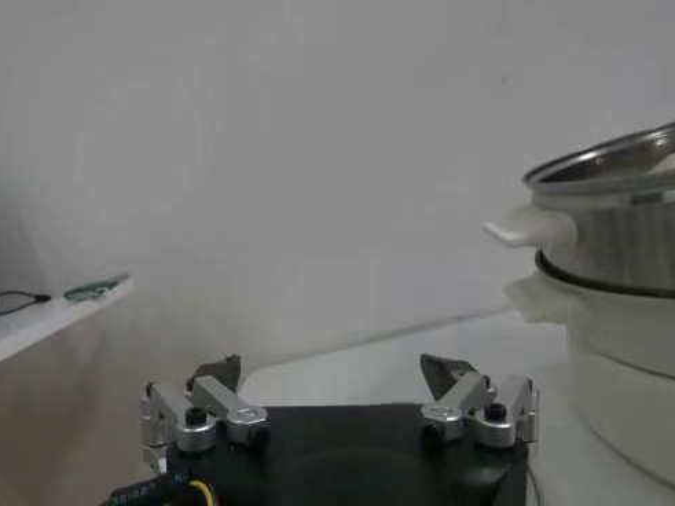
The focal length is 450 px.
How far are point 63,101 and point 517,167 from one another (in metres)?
0.708

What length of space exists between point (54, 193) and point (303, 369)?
1.672ft

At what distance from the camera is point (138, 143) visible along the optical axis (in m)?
0.700

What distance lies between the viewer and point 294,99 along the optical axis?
0.666 m

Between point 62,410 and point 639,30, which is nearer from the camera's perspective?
point 639,30

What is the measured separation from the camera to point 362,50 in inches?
25.35

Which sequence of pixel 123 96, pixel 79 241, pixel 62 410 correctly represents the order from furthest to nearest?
pixel 62 410, pixel 79 241, pixel 123 96

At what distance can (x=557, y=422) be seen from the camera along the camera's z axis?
41.2 cm

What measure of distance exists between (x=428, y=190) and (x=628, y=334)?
1.317 feet

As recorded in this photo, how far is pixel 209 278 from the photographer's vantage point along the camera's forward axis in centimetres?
73.0

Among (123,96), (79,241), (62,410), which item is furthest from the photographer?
(62,410)

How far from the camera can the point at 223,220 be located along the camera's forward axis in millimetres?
710

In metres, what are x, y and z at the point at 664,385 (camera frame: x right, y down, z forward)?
(0.204, 0.083, 0.293)

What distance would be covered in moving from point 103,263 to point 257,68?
0.411 meters

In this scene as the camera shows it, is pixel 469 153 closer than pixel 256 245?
Yes

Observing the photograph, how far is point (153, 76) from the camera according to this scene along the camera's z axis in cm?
67.9

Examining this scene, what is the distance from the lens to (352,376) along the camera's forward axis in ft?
2.004

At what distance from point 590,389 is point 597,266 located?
11.4 cm

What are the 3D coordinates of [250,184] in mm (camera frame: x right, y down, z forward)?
(-135, -105, 695)

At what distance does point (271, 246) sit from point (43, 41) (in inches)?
19.26

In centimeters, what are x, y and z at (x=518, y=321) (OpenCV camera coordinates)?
(25.0, 9.4, 64.0)

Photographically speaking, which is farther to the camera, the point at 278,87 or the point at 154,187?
the point at 154,187

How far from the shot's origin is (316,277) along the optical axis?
0.713 m
